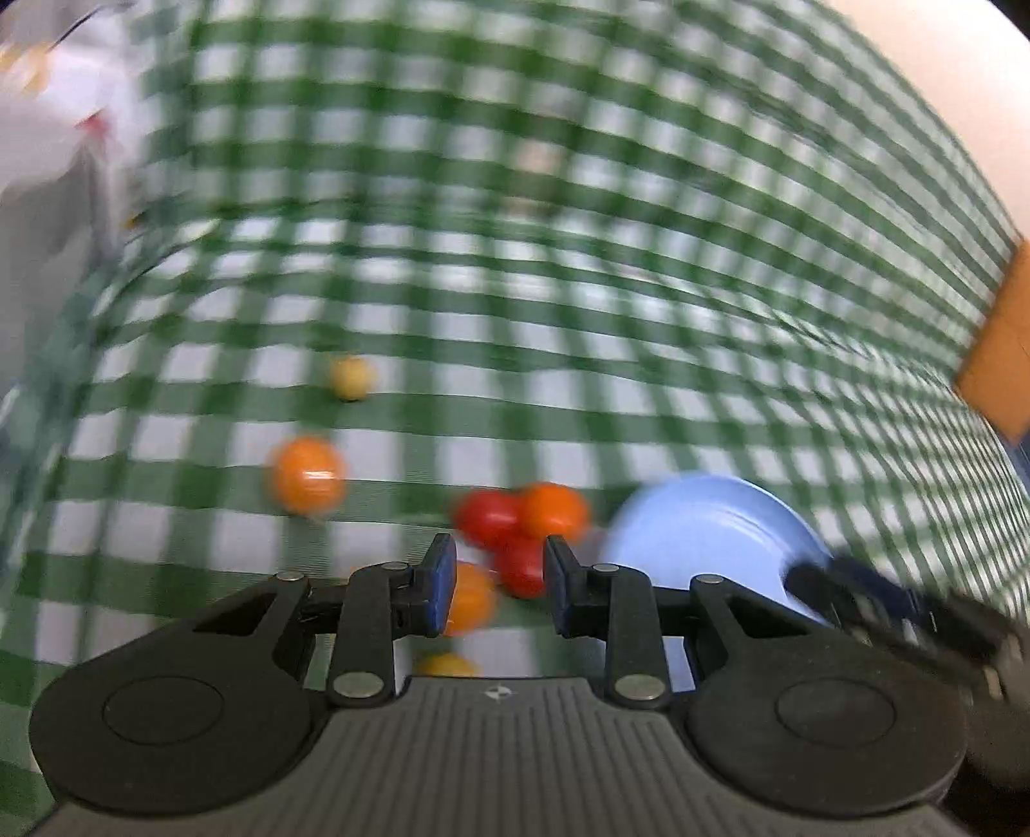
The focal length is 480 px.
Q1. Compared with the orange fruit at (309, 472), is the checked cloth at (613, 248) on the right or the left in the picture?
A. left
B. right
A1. B. right

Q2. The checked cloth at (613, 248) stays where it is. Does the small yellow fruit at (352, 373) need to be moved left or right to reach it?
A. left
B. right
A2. B. right

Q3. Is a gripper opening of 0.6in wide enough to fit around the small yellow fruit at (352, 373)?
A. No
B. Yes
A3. A. No

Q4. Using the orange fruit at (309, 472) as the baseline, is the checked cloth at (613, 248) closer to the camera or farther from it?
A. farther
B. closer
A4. A. farther

